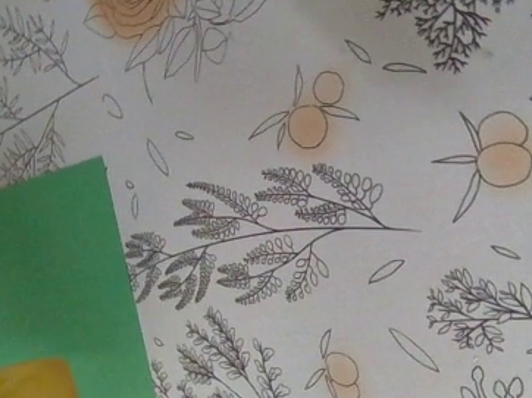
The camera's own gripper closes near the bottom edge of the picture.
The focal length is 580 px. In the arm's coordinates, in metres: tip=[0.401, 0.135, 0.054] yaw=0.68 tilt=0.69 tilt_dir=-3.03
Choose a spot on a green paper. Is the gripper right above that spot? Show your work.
Green paper: at (12, 275)
Spot straight below the gripper: (437, 313)
Offset right in the picture ~ -0.179 m
Offset up in the picture ~ -0.017 m (measured parallel to the ground, though from here the point appears above the landing spot)
Picture right, in the arm's axes = (cos(yaw), sin(yaw)) = (cos(0.68), sin(0.68)) = (0.778, 0.629)
Picture up, in the arm's axes = (-sin(yaw), cos(yaw)) = (-0.629, 0.778)
Move = offset right * picture right + offset up * picture up = -0.179 * (0.778, 0.629) + (-0.017) * (-0.629, 0.778) = (-0.129, -0.126) m
Goal = tip + move = (0.401, 0.135) + (-0.129, -0.126) = (0.272, 0.009) m
Distance to move = sqrt((-0.129)**2 + (-0.126)**2) = 0.180 m
Lined up (within 0.02 m)? 0.180 >= 0.02, so no
